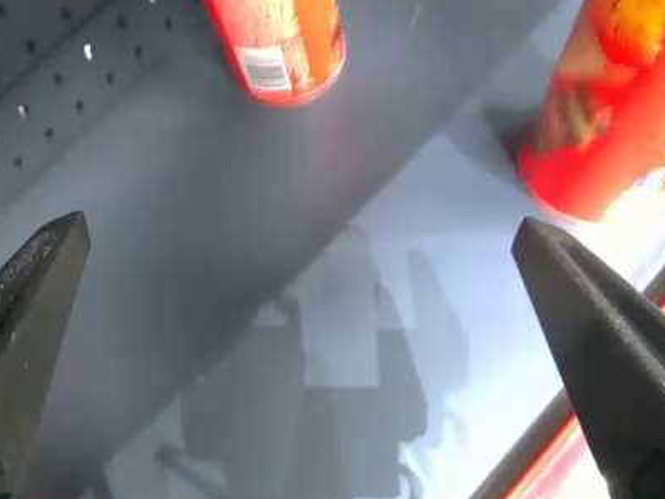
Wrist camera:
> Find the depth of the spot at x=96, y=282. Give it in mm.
278
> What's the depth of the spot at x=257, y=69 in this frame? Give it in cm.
28.7
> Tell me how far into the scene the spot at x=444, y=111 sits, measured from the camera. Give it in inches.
11.8
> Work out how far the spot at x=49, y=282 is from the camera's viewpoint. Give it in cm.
9.6
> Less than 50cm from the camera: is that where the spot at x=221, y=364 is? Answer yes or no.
Yes.
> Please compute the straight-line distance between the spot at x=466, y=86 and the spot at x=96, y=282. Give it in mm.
224
